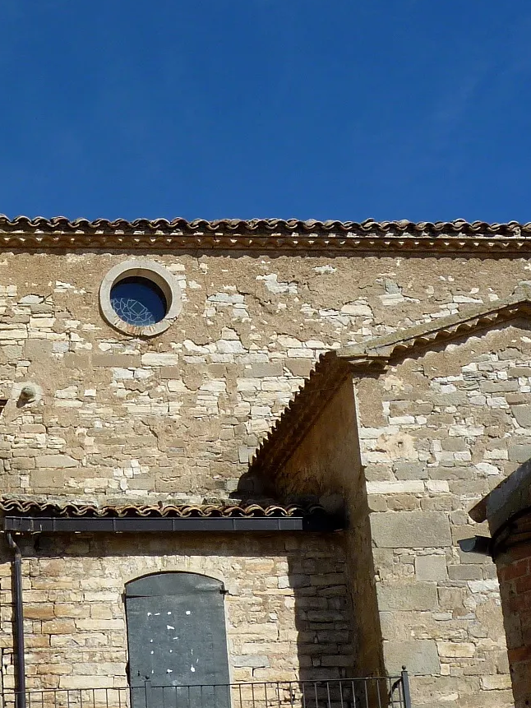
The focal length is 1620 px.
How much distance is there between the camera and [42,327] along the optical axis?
61.3 feet

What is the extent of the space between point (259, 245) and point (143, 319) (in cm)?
170

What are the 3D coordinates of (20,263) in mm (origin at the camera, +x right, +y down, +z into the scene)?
(-2874, -1055, 18859)

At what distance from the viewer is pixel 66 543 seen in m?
16.1

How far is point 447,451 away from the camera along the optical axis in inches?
636

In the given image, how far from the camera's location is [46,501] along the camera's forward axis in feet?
56.2

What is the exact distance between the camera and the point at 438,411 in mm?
16240

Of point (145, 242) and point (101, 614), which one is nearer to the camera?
point (101, 614)

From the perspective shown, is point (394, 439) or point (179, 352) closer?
point (394, 439)

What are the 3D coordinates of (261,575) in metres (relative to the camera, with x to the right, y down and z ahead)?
(-0.05, 2.19, 16.44)

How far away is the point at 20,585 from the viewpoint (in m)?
15.6

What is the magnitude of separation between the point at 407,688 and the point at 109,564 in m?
3.16

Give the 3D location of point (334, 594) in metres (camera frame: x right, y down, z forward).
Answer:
(0.68, 2.38, 16.50)

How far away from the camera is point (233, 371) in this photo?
1915 cm

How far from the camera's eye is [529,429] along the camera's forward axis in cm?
1640

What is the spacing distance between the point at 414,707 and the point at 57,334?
6.21 meters

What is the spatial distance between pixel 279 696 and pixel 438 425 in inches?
120

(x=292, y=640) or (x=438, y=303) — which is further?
(x=438, y=303)

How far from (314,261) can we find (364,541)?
4.97 m

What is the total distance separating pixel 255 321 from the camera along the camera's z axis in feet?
63.7

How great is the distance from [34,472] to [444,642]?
518cm
